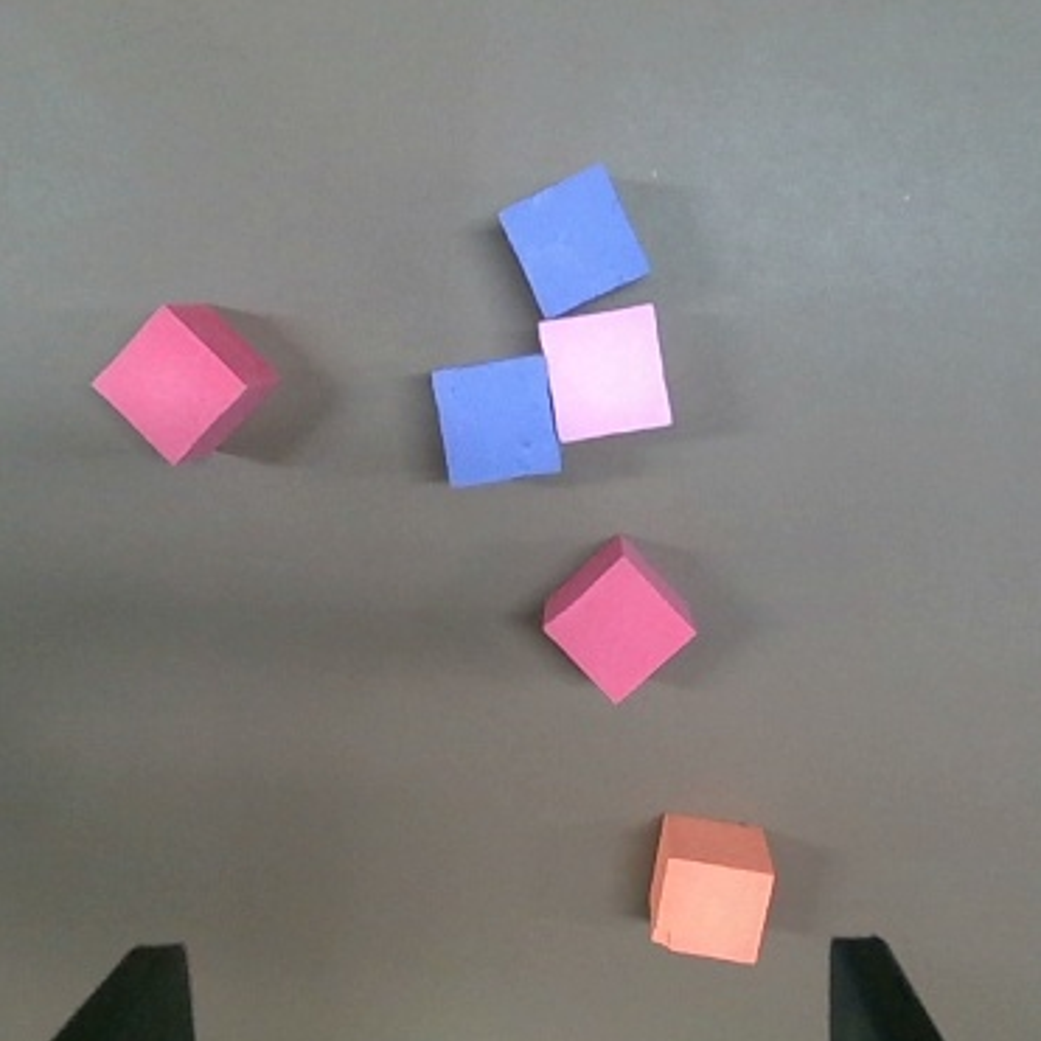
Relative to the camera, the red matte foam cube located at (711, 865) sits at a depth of 61.9 centimetres.
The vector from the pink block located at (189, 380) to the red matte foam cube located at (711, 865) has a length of 38.8 centimetres.
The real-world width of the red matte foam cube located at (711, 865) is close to 6.6 centimetres.
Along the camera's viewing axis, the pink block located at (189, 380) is 55.5 centimetres out.
